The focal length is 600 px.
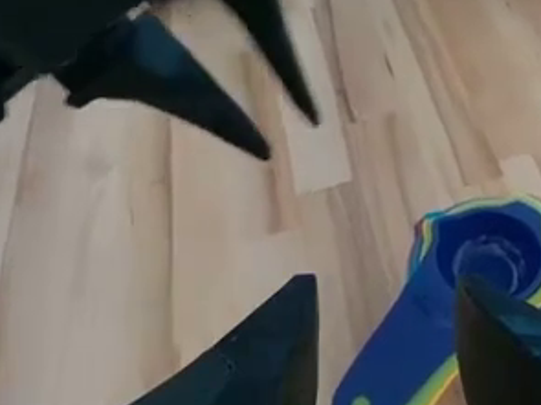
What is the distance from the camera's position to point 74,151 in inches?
20.56

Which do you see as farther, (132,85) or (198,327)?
(198,327)

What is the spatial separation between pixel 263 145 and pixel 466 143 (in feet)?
0.678

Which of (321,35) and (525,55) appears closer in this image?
(525,55)

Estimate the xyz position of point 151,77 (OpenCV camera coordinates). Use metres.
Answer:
(-0.041, -0.043, 0.212)

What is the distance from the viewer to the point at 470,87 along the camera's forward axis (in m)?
0.429

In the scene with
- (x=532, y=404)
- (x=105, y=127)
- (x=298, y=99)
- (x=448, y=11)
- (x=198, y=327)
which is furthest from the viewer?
(x=105, y=127)

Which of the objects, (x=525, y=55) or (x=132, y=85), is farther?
(x=525, y=55)

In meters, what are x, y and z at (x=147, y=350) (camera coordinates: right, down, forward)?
(-0.076, 0.094, 0.387)

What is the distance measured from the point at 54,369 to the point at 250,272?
0.460 feet

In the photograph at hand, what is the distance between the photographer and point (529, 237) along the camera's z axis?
0.274 m

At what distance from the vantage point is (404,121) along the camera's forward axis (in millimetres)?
430

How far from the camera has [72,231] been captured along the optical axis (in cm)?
46.9

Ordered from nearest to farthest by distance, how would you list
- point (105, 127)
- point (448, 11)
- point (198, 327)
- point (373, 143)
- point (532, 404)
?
point (532, 404) → point (198, 327) → point (373, 143) → point (448, 11) → point (105, 127)

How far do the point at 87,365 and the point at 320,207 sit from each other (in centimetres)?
18.1

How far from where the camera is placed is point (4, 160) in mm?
544

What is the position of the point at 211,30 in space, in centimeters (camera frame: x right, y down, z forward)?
(-5.3, -16.2, 56.4)

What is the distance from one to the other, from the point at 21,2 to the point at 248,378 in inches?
4.53

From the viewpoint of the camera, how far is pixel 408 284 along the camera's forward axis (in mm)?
279

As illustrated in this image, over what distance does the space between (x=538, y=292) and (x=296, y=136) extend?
9.40 inches

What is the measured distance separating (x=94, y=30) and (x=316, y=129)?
30.8 centimetres

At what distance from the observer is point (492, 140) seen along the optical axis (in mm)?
395

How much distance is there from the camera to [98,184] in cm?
49.0
